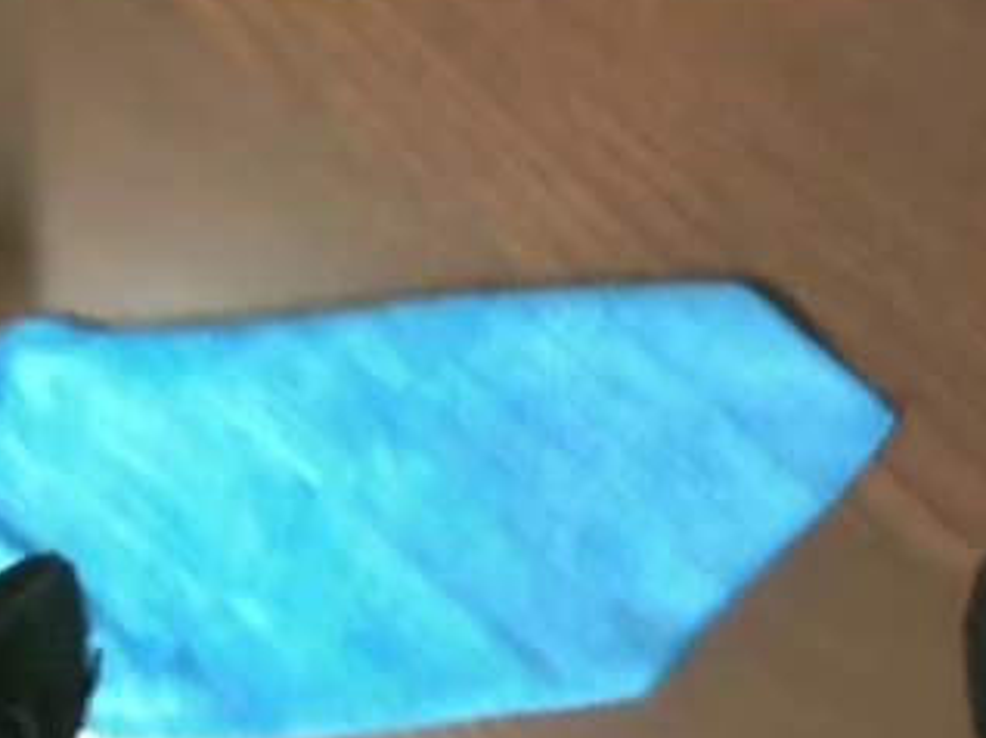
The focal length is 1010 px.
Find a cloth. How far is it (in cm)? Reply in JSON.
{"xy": [413, 510], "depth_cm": 40.0}
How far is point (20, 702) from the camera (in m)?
0.083
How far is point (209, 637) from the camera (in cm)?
40.3
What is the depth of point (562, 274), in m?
0.405
